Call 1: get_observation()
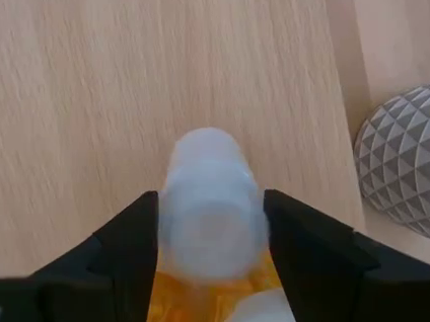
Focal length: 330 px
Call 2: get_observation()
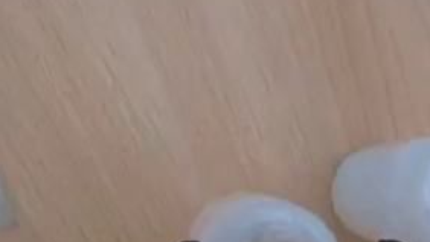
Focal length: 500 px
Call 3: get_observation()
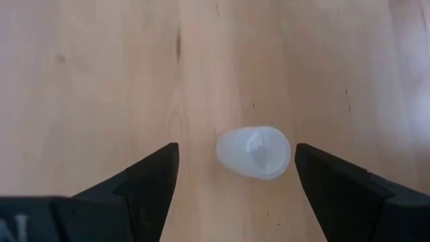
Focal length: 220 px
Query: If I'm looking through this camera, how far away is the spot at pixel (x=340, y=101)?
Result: 21.8 centimeters
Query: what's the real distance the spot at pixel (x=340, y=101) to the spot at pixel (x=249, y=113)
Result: 10.1 centimeters
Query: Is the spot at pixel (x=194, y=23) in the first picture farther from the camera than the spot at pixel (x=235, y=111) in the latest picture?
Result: No
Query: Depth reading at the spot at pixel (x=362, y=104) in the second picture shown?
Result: 17.2 centimeters
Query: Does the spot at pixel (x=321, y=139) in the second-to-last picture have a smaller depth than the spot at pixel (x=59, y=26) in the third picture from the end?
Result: No
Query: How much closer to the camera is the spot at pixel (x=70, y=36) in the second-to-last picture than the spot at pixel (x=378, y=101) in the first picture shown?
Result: 14.8 centimeters
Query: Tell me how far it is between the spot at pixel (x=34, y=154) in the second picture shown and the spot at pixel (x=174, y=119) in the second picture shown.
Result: 4.6 centimeters
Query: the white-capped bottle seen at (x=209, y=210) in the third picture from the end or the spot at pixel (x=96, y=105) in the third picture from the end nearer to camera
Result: The white-capped bottle seen at (x=209, y=210) in the third picture from the end
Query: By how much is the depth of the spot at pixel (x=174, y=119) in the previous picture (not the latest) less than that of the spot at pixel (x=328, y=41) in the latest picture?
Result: 5.8 centimeters
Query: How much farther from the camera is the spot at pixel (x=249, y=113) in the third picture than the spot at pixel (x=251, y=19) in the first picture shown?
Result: 4.2 centimeters
